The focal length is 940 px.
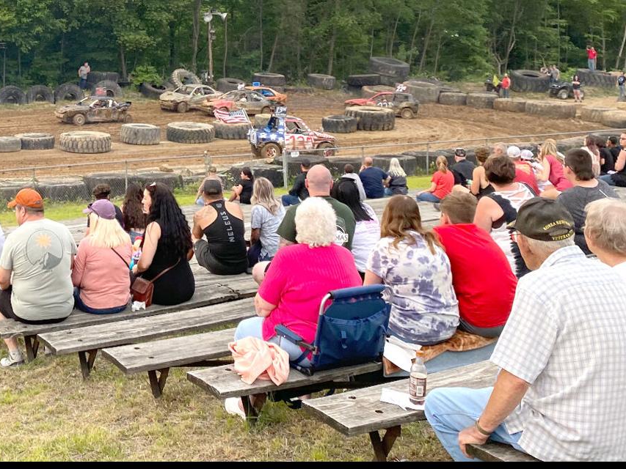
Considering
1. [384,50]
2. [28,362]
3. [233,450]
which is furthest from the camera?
[384,50]

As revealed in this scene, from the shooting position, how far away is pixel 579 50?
6692cm

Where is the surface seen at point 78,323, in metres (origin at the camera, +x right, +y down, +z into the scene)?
(-2.05, 0.78, 8.17)

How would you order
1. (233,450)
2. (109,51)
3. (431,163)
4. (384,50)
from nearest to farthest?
(233,450) < (431,163) < (109,51) < (384,50)

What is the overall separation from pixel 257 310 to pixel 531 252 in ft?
7.13

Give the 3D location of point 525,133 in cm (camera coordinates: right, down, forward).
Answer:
(777, -370, 3490)

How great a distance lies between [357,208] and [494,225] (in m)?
1.49

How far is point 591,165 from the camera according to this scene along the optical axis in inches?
353

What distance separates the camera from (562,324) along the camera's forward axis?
4156mm

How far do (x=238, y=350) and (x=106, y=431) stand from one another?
3.47 ft

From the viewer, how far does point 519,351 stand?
417cm

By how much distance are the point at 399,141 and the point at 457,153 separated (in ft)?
53.1

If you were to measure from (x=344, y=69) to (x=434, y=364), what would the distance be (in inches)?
2044

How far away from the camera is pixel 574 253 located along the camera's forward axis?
14.5ft

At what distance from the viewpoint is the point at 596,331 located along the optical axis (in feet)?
13.7

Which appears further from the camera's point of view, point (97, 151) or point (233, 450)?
point (97, 151)

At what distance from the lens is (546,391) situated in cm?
431

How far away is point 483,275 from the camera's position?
6446 mm

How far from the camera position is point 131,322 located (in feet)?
25.9

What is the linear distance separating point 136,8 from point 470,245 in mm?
47043

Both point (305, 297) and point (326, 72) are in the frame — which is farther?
point (326, 72)

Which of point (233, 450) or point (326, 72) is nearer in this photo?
point (233, 450)

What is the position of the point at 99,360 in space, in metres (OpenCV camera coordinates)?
(-1.84, 1.09, 8.03)
